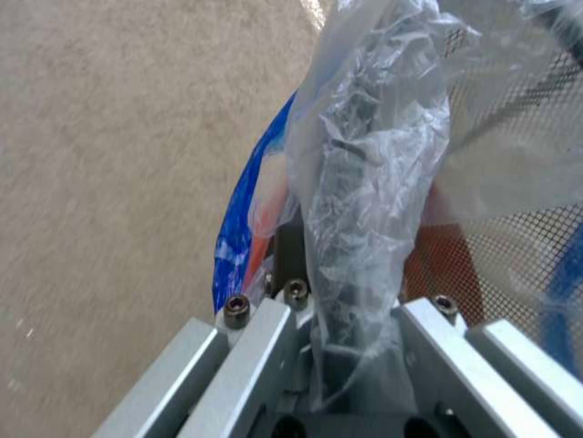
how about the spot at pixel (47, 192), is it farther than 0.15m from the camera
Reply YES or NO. YES
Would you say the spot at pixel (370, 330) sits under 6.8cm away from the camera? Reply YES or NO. NO
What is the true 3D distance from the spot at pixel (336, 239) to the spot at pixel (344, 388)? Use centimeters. 3.4cm
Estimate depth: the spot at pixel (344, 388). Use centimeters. 8.8cm
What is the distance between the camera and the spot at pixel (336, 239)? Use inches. 3.8in
